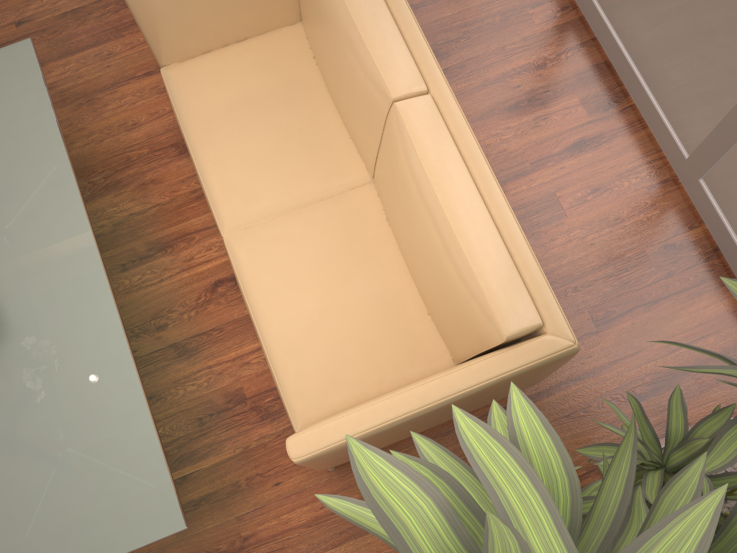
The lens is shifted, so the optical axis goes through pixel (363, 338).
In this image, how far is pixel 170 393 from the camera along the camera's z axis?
8.44 feet

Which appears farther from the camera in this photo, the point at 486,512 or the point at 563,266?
the point at 563,266

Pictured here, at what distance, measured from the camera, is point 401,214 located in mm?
2056

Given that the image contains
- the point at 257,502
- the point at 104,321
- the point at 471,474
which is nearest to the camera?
the point at 471,474

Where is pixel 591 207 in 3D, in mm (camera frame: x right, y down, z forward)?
(969, -557, 2698)

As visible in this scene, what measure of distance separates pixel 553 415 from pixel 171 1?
2077 mm

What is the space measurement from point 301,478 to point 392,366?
2.14 ft

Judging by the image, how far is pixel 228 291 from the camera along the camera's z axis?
267 cm

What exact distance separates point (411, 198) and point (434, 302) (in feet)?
1.13

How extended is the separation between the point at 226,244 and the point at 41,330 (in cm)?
67

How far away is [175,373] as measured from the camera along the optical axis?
102 inches

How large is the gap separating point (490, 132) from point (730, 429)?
1.87m

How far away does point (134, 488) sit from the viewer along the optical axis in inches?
76.2

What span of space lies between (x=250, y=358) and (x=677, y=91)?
2.00m

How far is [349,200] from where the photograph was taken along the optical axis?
91.0 inches

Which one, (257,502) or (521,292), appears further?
(257,502)

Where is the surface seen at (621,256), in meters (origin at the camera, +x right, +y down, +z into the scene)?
(1.07, -0.34, 2.64)

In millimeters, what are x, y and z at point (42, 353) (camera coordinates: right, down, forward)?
(-1037, 48, 2047)

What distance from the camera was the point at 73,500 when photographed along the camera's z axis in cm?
193

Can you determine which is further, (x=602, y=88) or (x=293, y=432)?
(x=602, y=88)

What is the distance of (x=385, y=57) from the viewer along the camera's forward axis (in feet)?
6.39

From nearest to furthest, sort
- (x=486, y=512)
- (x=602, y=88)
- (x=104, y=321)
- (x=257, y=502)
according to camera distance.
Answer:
1. (x=486, y=512)
2. (x=104, y=321)
3. (x=257, y=502)
4. (x=602, y=88)

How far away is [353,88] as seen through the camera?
2107 mm
